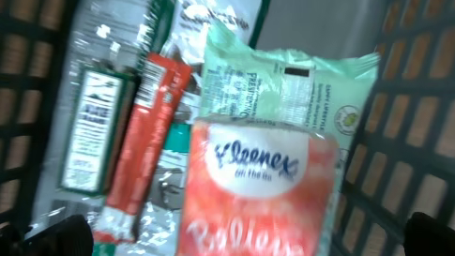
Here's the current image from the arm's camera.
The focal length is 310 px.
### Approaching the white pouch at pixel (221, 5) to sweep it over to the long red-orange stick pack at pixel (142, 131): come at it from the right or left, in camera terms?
right

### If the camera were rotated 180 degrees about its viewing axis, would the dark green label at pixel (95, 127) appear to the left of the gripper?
no

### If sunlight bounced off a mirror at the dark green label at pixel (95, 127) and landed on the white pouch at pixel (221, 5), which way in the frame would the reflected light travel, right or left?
right

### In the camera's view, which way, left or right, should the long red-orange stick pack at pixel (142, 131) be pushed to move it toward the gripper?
right

